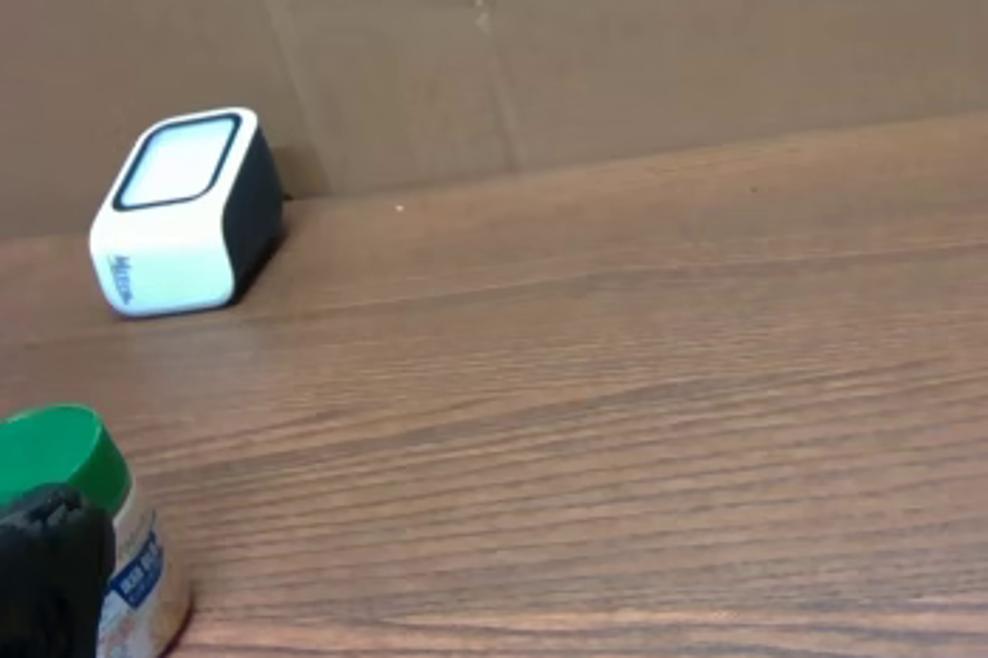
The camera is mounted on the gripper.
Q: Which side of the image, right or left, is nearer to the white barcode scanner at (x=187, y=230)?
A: left
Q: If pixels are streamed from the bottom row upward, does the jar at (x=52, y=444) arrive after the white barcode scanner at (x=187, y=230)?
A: no
